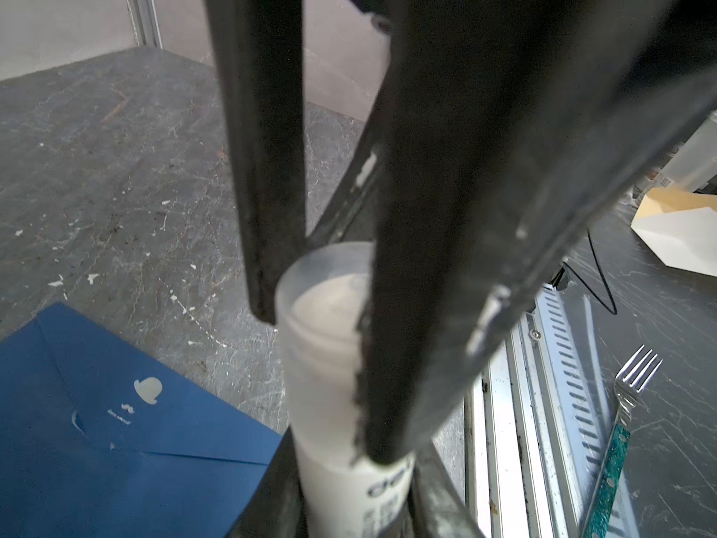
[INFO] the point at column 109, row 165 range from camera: 14.3 inches
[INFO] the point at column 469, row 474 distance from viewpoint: 9.6 inches
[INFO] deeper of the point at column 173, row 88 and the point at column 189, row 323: The point at column 173, row 88
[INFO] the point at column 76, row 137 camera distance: 15.0 inches
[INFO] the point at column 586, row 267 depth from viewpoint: 17.8 inches
